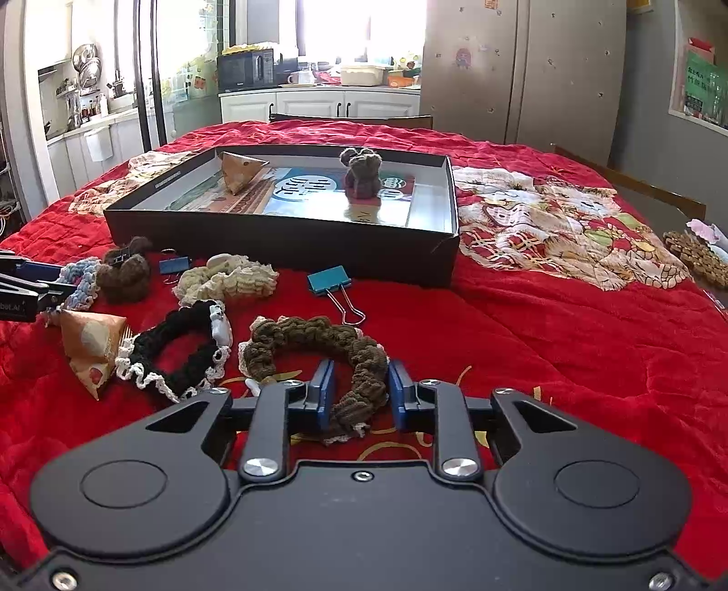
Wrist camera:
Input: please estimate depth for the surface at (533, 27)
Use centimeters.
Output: 96.9 cm.
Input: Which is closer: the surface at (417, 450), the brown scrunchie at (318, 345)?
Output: The surface at (417, 450).
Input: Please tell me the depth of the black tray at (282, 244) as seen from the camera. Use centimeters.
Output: 23.4 cm.
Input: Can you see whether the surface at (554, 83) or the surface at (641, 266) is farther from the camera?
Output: The surface at (554, 83).
